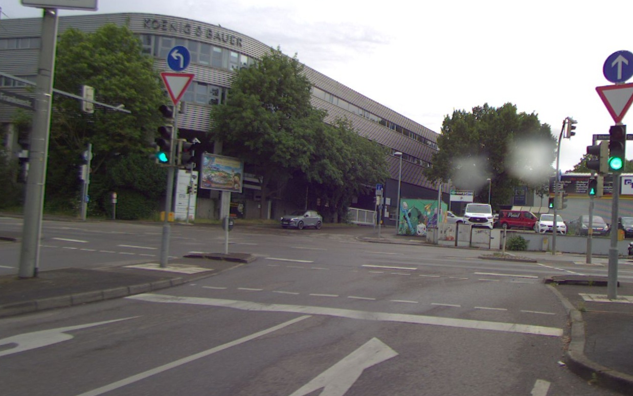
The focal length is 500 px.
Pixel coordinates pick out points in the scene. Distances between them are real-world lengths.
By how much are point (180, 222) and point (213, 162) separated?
7.77 metres

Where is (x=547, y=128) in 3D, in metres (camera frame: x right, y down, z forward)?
(33.23, -9.59, 69.15)

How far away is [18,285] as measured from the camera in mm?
8212

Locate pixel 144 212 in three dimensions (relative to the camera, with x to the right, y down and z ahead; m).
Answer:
(-13.34, 1.08, 41.44)

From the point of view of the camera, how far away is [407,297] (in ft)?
26.5

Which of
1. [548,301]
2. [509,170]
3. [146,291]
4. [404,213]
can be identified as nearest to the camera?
[548,301]

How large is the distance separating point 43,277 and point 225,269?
3466 millimetres

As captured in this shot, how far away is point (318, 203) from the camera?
5676cm

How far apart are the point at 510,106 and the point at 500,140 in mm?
7917

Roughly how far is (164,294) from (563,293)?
6.87 m

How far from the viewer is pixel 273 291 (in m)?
8.53

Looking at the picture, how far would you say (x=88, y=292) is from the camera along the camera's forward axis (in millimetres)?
7932

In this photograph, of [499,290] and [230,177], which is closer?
[499,290]

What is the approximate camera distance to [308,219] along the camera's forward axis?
44051 millimetres

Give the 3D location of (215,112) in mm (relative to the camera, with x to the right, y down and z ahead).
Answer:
(-8440, -6986, 44445)

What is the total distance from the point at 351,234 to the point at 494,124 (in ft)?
129

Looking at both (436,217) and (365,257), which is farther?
(436,217)

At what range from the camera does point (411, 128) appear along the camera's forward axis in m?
78.9

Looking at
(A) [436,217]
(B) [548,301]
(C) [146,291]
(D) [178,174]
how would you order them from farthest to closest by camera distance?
(D) [178,174] > (A) [436,217] > (C) [146,291] > (B) [548,301]

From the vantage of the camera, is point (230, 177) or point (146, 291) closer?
point (146, 291)

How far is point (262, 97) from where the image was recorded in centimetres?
4421

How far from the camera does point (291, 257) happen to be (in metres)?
14.5

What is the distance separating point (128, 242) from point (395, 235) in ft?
65.9
